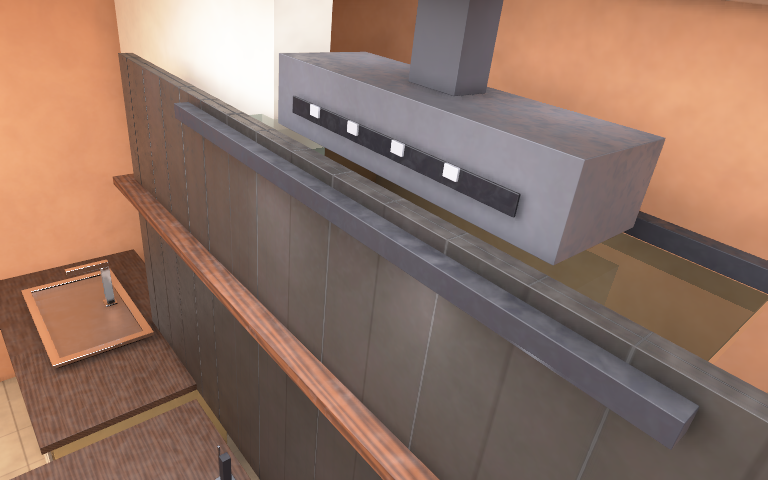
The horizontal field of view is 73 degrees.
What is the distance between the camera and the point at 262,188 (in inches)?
57.60

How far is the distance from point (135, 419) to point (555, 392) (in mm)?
2133

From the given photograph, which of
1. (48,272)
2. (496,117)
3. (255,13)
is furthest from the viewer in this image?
(48,272)

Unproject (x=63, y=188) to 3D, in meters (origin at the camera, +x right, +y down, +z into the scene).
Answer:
(-2.016, -0.324, 3.240)

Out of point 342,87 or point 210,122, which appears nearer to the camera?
point 342,87

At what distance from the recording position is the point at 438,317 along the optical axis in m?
1.021

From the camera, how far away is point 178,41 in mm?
2286

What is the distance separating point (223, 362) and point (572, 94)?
5.512 feet

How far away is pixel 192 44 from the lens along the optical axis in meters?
2.182

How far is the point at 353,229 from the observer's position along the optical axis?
1.084 metres

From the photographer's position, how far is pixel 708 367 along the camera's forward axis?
0.696 m

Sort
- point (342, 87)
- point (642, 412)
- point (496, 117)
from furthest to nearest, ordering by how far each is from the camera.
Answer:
point (342, 87) → point (496, 117) → point (642, 412)

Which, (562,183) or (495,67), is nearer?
(562,183)

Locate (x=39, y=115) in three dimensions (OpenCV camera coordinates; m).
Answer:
(-2.003, -0.724, 2.994)

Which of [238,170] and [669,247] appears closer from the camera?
[669,247]

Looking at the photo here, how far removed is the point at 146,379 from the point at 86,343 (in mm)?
408

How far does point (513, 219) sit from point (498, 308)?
0.247m

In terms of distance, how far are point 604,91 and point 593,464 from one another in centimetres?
132.9

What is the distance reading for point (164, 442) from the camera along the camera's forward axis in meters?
2.142

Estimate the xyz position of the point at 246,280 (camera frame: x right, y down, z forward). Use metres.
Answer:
(-0.455, 0.134, 1.705)

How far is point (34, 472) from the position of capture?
77.31 inches

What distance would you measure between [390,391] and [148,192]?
5.337ft

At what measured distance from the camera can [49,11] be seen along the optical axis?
2.824 metres
